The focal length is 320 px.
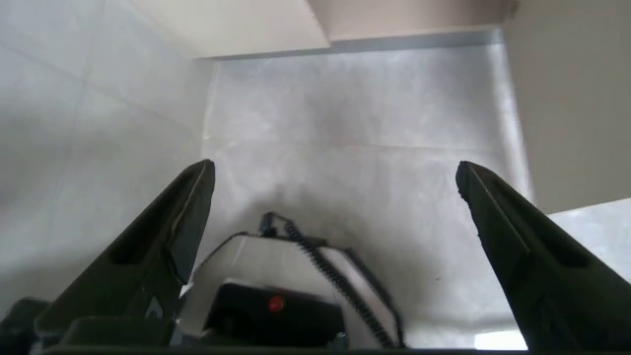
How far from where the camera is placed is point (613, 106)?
1.039ft

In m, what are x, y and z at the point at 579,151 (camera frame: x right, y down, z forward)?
(0.310, -0.028, 0.378)

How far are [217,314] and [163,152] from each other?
0.491m

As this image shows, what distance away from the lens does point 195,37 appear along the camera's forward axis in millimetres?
819

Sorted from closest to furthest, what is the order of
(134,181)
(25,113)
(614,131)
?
1. (614,131)
2. (25,113)
3. (134,181)

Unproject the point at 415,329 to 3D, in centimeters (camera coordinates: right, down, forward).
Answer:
(23.1, 35.4, 74.0)

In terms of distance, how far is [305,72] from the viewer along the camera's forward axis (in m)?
0.941

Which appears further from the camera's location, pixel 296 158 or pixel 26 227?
pixel 296 158

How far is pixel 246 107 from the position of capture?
0.988 m

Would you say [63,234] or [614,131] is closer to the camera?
[614,131]

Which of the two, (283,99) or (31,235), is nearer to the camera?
(31,235)

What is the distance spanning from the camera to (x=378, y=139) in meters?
0.837

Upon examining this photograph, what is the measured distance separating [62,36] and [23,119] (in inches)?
7.14

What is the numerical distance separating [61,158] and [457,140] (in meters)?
0.859

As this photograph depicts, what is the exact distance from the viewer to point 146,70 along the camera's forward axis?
2.652ft

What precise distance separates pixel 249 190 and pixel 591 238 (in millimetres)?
804

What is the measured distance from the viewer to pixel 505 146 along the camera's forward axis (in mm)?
735

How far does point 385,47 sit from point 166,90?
600mm

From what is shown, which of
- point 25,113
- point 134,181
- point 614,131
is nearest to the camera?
point 614,131

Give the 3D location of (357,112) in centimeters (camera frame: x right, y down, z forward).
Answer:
(11.5, -16.7, 86.9)

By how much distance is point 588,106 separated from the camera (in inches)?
14.14

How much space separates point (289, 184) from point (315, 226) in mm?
138

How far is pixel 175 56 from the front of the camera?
88.9 cm
